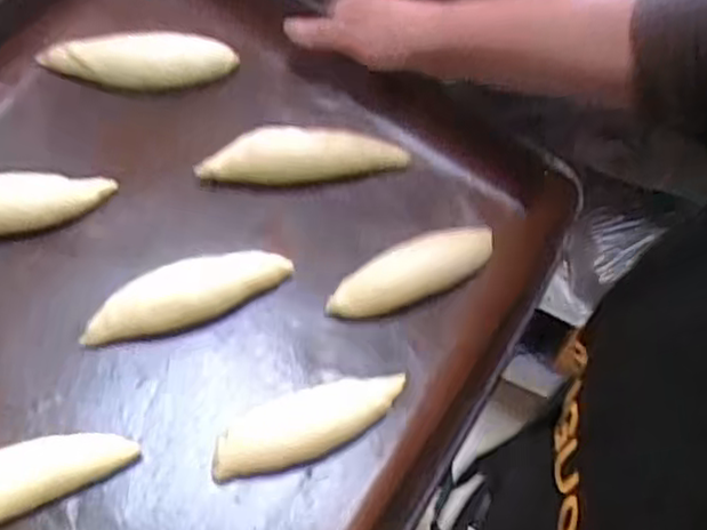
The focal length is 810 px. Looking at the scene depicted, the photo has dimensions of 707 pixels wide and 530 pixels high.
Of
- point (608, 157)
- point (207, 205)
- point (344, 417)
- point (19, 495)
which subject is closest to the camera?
point (19, 495)

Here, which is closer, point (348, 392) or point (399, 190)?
point (348, 392)

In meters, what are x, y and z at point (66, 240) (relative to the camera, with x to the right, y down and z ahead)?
(-0.188, -0.016, 0.540)

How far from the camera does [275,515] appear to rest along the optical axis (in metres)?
0.491

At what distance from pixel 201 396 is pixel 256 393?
0.109 ft

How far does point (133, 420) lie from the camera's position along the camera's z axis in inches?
19.73

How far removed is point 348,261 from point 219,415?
0.142 m

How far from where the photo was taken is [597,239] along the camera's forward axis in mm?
970

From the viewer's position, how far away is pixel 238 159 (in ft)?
1.825

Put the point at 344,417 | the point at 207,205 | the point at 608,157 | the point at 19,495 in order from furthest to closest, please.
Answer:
the point at 608,157, the point at 207,205, the point at 344,417, the point at 19,495

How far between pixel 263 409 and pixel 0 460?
0.488ft

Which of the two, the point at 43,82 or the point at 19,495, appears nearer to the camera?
the point at 19,495

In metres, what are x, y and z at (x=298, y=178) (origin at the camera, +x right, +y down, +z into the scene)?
(-0.038, -0.061, 0.574)

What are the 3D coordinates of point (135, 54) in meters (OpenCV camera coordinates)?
(-0.151, -0.146, 0.570)

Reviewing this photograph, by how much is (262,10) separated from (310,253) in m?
0.180

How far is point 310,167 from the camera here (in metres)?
0.568

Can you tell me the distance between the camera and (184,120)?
60.4 cm

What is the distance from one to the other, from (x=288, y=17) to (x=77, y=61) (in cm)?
14.9

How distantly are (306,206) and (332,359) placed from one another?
0.111 metres

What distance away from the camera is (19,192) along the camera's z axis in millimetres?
529

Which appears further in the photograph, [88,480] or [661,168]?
[661,168]

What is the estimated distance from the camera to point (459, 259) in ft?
1.794

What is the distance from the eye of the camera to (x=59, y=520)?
48.0cm
